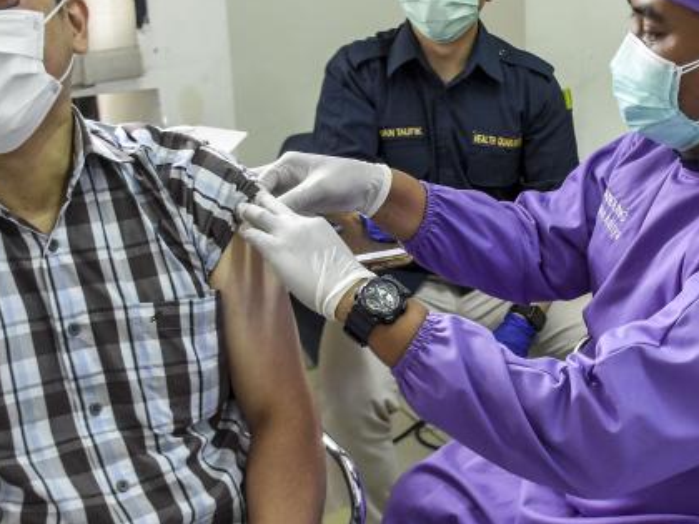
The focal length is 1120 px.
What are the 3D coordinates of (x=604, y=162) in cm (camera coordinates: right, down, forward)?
(43, -17, 187)

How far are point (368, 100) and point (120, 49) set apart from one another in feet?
2.52

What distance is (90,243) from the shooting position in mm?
1460

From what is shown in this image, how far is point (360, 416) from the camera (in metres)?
2.61

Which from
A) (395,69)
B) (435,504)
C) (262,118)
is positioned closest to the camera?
(435,504)

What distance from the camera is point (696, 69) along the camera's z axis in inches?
58.1

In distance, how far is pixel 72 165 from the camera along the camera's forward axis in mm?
1510

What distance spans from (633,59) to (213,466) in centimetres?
81

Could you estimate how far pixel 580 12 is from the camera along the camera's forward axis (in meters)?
3.59

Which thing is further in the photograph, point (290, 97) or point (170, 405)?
point (290, 97)

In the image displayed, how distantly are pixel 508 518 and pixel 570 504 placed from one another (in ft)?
0.30

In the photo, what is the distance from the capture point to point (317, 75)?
379 centimetres

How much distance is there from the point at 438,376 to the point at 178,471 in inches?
14.4

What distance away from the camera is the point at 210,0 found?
10.8 ft

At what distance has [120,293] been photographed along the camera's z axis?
1452 millimetres

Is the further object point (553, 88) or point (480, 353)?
point (553, 88)

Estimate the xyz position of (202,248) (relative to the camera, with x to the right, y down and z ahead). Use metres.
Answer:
(-0.20, -0.02, 1.52)

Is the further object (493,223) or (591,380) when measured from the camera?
(493,223)

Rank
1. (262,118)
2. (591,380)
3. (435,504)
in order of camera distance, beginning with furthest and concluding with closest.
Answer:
(262,118) > (435,504) > (591,380)

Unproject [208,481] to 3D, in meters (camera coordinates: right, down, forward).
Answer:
(-0.18, 0.29, 1.47)

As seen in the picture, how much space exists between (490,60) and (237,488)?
5.42ft

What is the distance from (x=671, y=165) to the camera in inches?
65.0

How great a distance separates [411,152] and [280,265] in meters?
1.40
